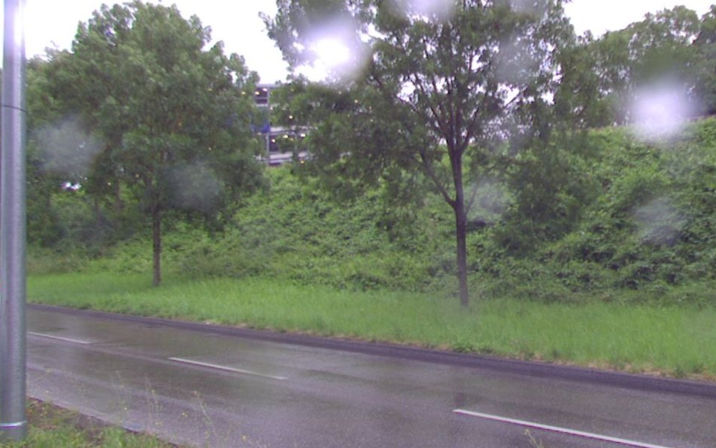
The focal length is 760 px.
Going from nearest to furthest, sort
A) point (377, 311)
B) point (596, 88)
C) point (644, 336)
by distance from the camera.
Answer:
point (644, 336), point (596, 88), point (377, 311)

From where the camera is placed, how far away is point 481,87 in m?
17.5

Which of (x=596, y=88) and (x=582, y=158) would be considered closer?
(x=582, y=158)

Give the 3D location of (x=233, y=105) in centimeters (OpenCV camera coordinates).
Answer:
(-416, -393, 2682)

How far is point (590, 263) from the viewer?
20477 mm

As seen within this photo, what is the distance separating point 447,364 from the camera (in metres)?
12.0

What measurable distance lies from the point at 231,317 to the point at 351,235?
12.4 meters

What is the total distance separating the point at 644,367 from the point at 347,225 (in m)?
22.1

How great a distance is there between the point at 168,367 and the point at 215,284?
1611 centimetres

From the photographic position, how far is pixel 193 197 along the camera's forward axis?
25759mm

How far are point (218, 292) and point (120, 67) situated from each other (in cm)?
920

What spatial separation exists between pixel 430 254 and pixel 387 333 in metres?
10.2

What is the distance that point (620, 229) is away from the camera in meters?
21.5

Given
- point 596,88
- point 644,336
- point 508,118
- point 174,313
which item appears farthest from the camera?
point 174,313

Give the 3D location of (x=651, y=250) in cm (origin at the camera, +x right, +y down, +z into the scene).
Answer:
(792, 70, 1955)

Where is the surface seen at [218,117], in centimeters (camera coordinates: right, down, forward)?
(-460, -349, 2652)

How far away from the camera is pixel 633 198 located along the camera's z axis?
21.3 metres

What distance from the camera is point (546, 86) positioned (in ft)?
49.8

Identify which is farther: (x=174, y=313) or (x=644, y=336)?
(x=174, y=313)

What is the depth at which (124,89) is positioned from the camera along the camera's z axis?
2588 cm

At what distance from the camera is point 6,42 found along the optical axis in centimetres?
568

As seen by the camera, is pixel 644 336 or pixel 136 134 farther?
pixel 136 134

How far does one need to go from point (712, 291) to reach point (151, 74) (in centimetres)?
1827
